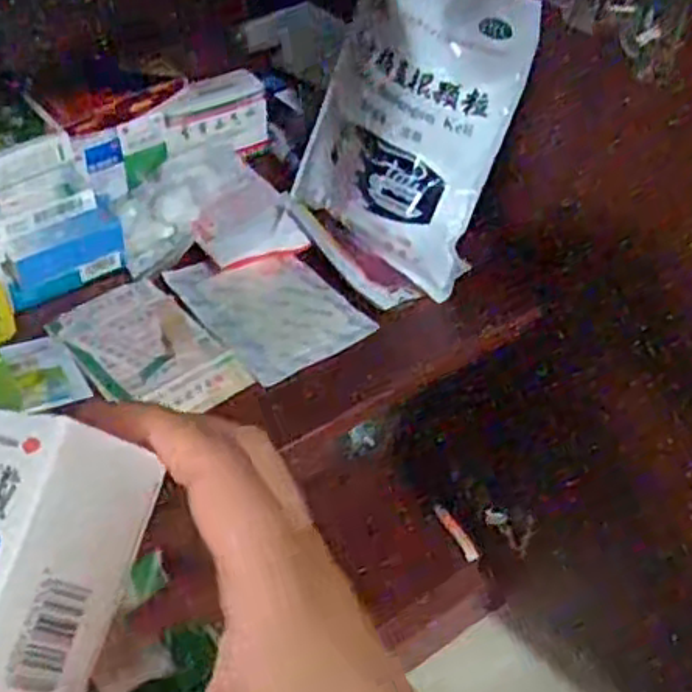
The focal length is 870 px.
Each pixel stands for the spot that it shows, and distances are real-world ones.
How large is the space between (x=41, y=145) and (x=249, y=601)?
45.4 cm

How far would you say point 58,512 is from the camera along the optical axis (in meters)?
0.209

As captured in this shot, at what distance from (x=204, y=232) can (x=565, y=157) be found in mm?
269

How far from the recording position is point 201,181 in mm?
696

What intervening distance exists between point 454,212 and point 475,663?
0.536 m

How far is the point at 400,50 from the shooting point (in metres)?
0.616

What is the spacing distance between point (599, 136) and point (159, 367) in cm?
31.8

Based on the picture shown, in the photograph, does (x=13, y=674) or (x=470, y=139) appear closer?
(x=13, y=674)

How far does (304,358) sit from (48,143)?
224mm

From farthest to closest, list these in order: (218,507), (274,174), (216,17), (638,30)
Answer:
(274,174)
(216,17)
(638,30)
(218,507)

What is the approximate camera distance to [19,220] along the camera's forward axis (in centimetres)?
59.8

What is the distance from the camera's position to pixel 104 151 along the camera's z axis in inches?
26.90

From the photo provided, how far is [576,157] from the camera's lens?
56.4cm

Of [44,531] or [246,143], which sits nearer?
[44,531]

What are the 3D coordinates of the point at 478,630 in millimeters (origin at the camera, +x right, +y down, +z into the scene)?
(142, 305, 935)

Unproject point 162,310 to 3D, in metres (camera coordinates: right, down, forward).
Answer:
(-0.132, -0.026, 0.625)

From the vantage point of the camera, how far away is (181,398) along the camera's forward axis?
1.875 ft

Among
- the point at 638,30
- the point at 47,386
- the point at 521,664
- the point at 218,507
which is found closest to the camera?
the point at 218,507

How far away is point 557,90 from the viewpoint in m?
0.557

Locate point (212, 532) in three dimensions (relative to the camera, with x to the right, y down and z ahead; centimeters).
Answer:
(-3.4, 4.7, 22.0)

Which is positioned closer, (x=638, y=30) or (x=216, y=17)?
(x=638, y=30)

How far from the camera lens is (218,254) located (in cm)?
65.6

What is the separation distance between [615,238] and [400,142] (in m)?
0.167
